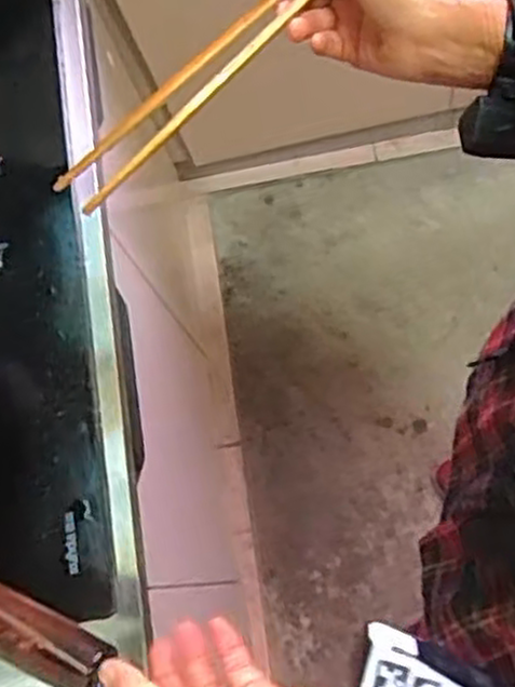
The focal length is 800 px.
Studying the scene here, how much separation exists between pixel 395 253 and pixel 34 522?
910mm

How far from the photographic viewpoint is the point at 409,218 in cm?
140.8

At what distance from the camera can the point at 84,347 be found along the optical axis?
69.3cm

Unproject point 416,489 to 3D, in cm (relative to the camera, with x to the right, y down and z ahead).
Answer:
(25.8, 23.2, 129.9)

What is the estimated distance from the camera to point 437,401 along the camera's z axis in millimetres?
1339

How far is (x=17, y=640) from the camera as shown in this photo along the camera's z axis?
0.471 m

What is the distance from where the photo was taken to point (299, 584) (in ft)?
4.255

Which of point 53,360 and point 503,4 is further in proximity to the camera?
point 53,360

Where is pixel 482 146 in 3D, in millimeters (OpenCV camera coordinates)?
(135, -118, 460)

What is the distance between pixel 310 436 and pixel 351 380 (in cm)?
11.7

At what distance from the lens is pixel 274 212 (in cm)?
143.3

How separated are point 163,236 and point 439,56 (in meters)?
0.993

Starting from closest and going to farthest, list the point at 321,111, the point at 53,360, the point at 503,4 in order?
the point at 503,4, the point at 53,360, the point at 321,111

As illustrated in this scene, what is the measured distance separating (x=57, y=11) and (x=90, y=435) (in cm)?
41.5

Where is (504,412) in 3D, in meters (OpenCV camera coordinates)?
(0.171, 0.047, 0.545)

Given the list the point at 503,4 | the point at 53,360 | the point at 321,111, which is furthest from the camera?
the point at 321,111

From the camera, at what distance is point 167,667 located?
491 millimetres

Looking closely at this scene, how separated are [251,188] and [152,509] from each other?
1.894ft

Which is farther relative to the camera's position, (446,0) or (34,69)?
(34,69)

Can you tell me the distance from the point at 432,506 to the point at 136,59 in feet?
2.646

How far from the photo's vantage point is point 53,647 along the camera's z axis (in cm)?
46.4

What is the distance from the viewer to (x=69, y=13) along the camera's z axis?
2.570ft

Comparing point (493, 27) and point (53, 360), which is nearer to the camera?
point (493, 27)
